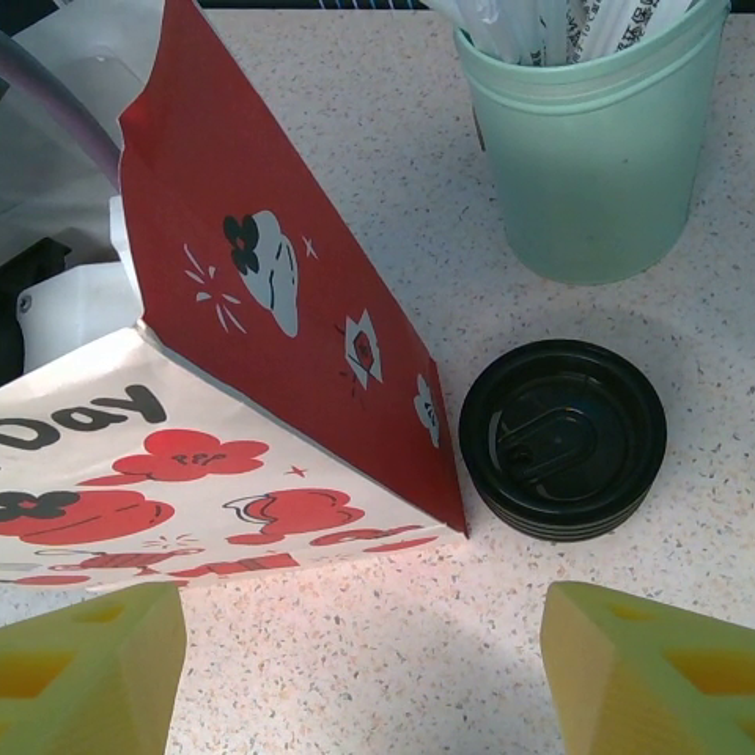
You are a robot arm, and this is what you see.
**If the robot shifts sideways to the camera's left, does it go toward or away from the cup?**
Away from

**Starting from the middle of the photo, should the arm slide left or right to avoid the bag at pixel (258, 428)?**
Right

**With the camera held level facing south, which way from centre lies the black lid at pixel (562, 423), west or east?**
West

**To get the bag at pixel (258, 428) out of the picture by the longest sideways route, do I slide it right or left?**
Right

